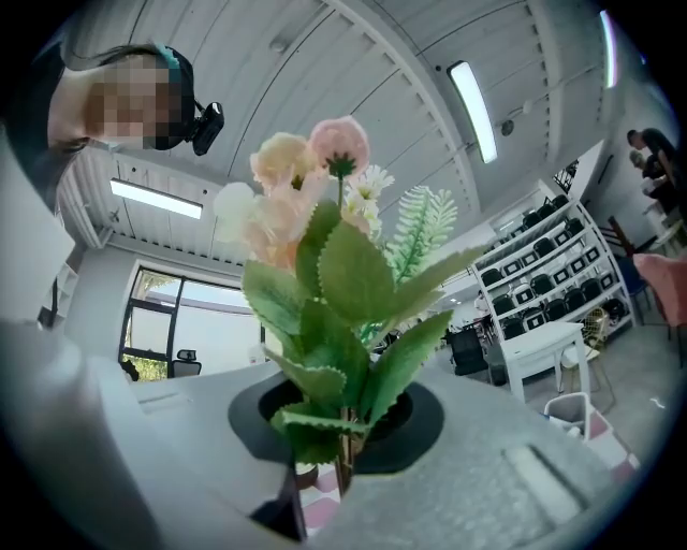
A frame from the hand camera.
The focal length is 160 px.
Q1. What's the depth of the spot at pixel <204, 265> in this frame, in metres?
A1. ~2.489 metres

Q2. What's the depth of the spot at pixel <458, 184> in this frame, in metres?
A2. ~1.971 metres

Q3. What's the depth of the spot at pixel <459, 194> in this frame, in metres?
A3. ~2.163 metres

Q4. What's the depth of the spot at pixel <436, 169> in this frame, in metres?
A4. ~1.747 metres

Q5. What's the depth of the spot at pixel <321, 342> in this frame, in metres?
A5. ~0.071 metres

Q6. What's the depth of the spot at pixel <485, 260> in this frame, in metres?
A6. ~1.911 metres

